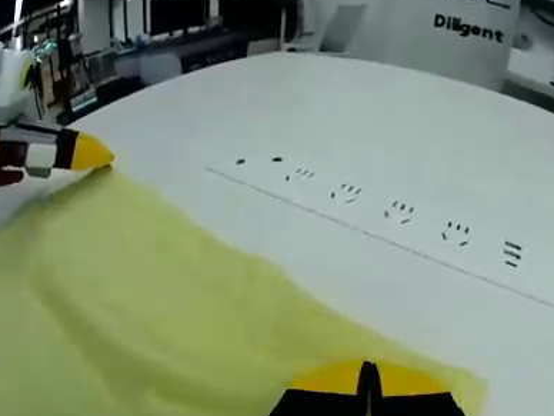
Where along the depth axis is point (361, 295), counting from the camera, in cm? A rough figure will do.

14 cm from the camera.

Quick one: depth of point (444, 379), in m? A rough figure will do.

0.10 m or so.

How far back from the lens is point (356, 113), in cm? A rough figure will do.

Around 36 cm.

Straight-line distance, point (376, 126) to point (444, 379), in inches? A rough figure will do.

It comes to 11 in.

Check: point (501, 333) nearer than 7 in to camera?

Yes

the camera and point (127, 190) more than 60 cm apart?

No

